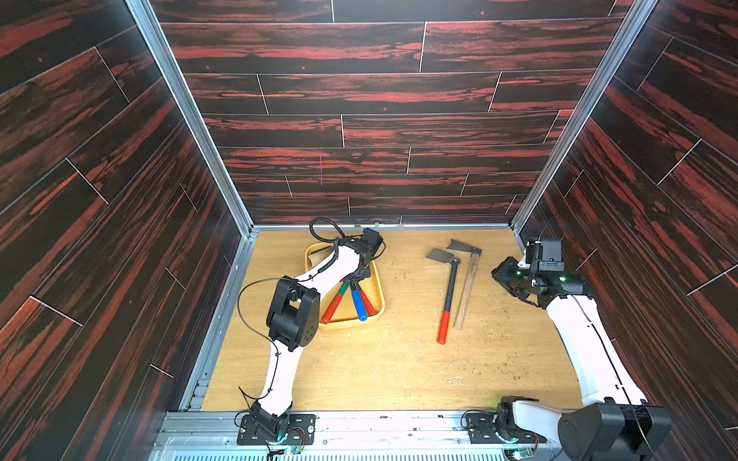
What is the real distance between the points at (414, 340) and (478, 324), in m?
0.23
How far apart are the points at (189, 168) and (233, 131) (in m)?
0.18
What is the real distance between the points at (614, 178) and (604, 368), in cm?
59.8
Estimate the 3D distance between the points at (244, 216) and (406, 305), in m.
0.78
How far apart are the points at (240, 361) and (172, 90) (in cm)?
81.2
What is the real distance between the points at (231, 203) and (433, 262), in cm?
83.4
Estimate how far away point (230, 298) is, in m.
1.04
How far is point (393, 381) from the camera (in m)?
0.84
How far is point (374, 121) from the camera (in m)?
0.89
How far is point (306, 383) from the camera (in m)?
0.84
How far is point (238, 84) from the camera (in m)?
0.81
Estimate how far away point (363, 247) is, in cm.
71.9
